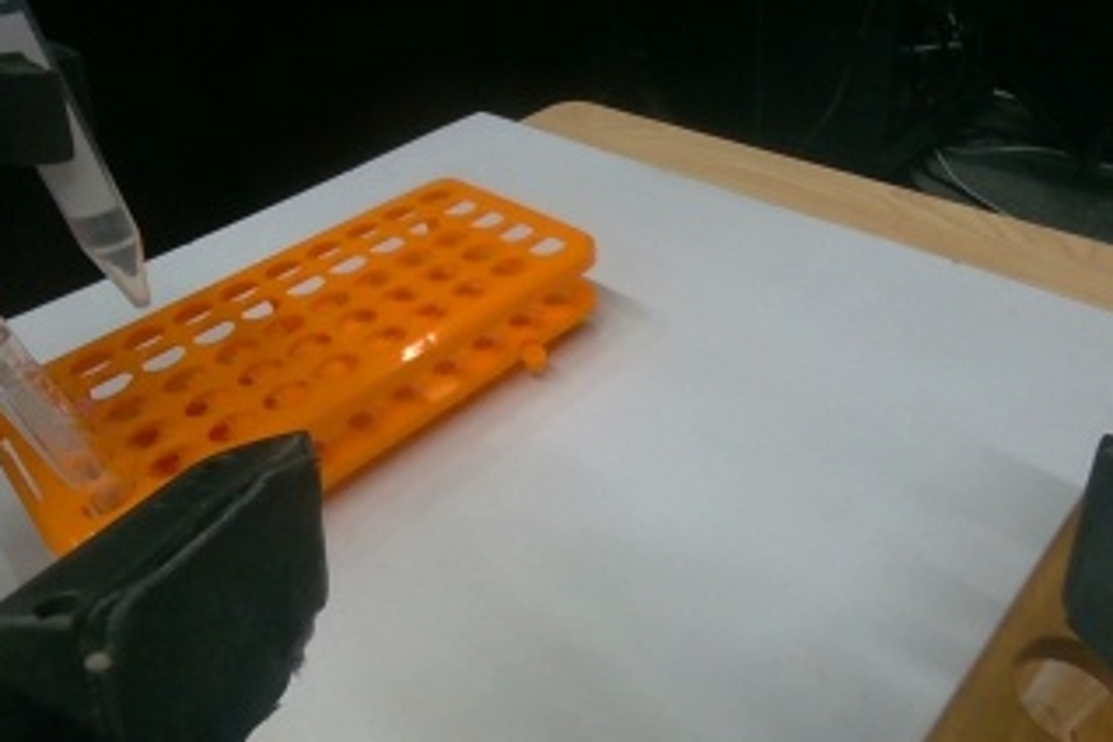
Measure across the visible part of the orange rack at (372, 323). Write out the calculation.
Actual size ≈ 24.0 cm
Opposite edges: (27, 502), (586, 236)
Size in the image = √((586 - 27)² + (502 - 236)²) = 619 px
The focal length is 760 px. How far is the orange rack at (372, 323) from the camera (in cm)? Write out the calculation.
Depth = focal length × actual size / size in the image = 760 × 24.0 / 619 = 29.5 cm
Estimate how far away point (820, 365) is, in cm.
34.6
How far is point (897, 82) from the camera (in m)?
1.545
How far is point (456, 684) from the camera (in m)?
0.247
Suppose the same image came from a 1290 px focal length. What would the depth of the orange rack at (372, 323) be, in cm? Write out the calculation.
Depth = focal length × actual size / size in the image = 1290 × 24.0 / 619 = 50.0 cm
